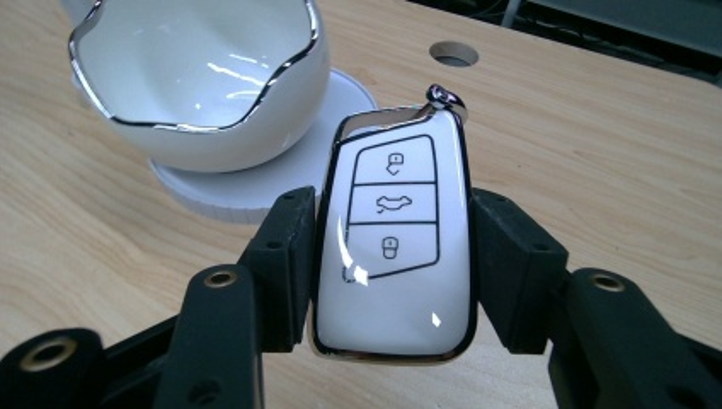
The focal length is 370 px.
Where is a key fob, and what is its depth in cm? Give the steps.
Position in the image: (404, 205)
Edge pixels: (319, 223), (469, 223)
Apparent span = 469 - 319 = 150 px
Physical span ≈ 4.1 cm
Depth = focal length × physical span / apparent span = 370 × 4.1 / 150 = 10.1 cm
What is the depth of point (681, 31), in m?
1.264
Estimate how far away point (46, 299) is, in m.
0.196
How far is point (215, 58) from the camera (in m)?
0.258
